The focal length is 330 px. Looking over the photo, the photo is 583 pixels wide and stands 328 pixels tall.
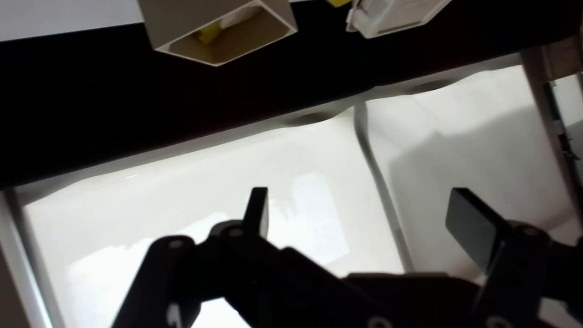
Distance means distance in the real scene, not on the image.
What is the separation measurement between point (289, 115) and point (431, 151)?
0.765m

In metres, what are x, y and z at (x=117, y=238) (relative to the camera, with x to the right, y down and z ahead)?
(-0.554, 0.231, 1.048)

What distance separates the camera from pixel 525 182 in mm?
1757

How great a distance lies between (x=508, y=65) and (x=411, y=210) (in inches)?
38.01

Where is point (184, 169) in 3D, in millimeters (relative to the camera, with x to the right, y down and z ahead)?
(-368, 15, 1123)

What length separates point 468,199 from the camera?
0.143 metres

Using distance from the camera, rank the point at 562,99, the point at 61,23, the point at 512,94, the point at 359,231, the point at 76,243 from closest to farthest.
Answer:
the point at 61,23
the point at 76,243
the point at 359,231
the point at 512,94
the point at 562,99

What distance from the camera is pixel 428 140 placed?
1540 millimetres

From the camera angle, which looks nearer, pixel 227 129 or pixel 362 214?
pixel 227 129

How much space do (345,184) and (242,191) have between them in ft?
1.439

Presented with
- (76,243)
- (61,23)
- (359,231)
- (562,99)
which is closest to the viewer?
(61,23)

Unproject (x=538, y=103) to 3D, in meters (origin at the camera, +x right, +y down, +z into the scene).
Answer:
(1.332, -0.338, 1.824)

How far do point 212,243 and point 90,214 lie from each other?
107.6cm

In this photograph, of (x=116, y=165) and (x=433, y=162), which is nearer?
(x=116, y=165)

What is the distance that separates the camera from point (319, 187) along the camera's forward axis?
1337 mm

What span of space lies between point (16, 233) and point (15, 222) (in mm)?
30

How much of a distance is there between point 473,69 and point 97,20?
1684mm

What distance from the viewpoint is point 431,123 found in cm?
155.4

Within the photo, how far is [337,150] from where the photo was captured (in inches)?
54.08

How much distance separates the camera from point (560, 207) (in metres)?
1.873

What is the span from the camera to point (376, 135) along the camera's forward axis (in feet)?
4.701

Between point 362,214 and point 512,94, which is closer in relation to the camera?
point 362,214

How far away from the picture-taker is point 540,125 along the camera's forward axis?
5.942 feet
